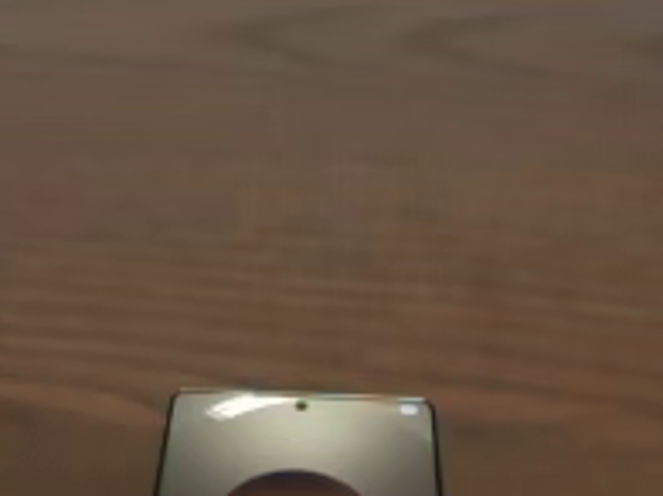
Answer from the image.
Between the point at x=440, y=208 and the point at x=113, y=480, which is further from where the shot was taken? Given the point at x=113, y=480 and the point at x=440, y=208, the farther one from the lens is the point at x=440, y=208.
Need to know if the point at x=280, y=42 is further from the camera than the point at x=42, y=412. yes
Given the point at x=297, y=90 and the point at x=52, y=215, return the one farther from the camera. As for the point at x=297, y=90 and the point at x=52, y=215, the farther away is the point at x=297, y=90.
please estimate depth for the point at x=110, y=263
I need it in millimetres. The point at x=110, y=263 sits 382 mm from the camera.
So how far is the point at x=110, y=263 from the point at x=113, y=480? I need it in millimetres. The point at x=110, y=263 and the point at x=113, y=480 sit about 94 mm from each other.
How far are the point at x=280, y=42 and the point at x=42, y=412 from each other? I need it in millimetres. The real-world distance between the point at x=280, y=42 and the point at x=42, y=412 is approximately 246 mm.
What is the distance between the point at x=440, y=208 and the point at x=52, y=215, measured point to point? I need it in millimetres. Straight-line distance, the point at x=440, y=208 to the point at x=52, y=215: 144 mm.
